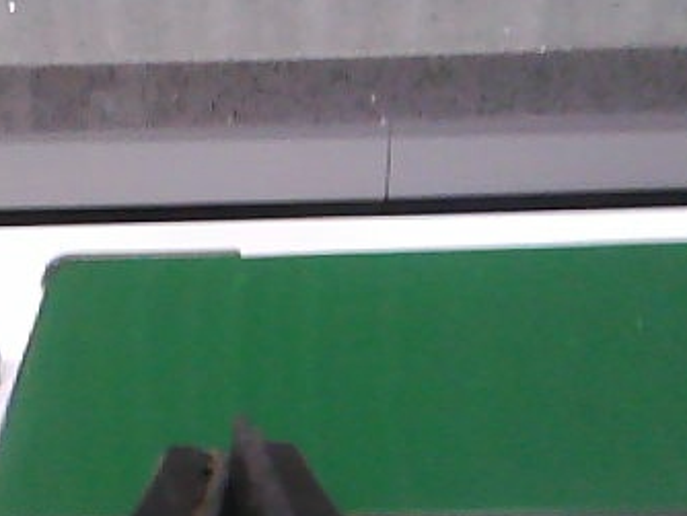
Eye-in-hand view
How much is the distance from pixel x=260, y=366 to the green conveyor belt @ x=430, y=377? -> Around 5.7 cm, point to point.
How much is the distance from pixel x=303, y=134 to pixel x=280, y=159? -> Around 2.1 cm, point to point.
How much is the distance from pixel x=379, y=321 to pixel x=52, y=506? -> Around 13.8 cm, point to point.
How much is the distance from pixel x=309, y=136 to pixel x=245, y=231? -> Around 6.4 cm, point to point.
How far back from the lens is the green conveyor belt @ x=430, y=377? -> Depth: 33.7 cm.
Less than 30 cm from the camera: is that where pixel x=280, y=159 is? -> No
